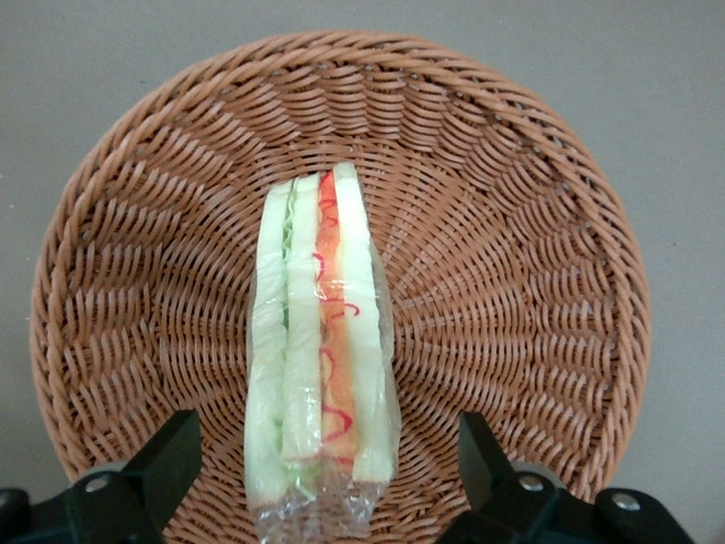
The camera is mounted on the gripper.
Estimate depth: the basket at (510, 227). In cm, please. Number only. 24.3
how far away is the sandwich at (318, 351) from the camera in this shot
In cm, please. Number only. 15.3
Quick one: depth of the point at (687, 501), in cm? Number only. 28.4
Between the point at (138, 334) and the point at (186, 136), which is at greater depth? point at (138, 334)
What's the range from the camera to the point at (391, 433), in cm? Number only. 14.8
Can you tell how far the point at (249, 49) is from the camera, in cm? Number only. 18.8
